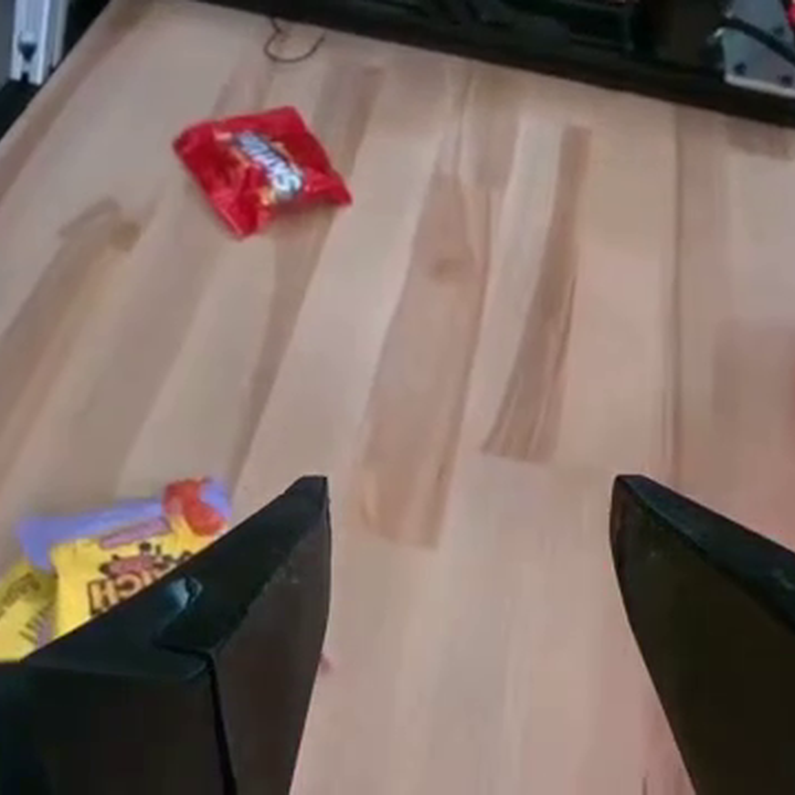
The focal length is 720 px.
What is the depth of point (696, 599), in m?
0.08
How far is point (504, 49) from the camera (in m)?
0.46
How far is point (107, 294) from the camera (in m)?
0.34
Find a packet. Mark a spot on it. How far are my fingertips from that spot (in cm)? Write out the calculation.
Where the fingertips would meet: pixel (493, 514), depth ≈ 10.9 cm
Packet: pixel (252, 155), depth ≈ 38.2 cm
Forward = object depth - fingertip depth = 38.2 - 10.9 = 27.3 cm
Right of the fingertips ≈ -10.2 cm
Down from the fingertips ≈ -14.5 cm
Straight-line distance = √(forward² + right² + down²) = √(27.3² + (-10.2)² + (-14.5)²) = 32.6 cm
